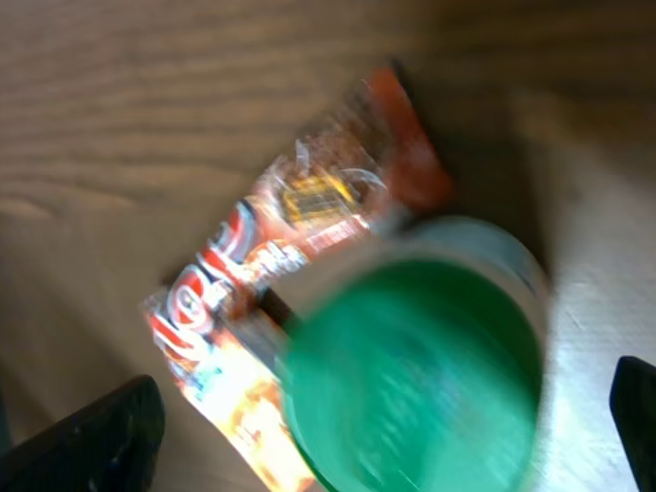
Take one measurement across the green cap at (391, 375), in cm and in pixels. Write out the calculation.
Actual span ≈ 6.2 cm
Edges: (284, 375), (540, 375)
Span in the image = 540 - 284 = 256 px
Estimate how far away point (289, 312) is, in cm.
21.4
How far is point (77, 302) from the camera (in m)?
0.275
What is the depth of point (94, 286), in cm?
26.6
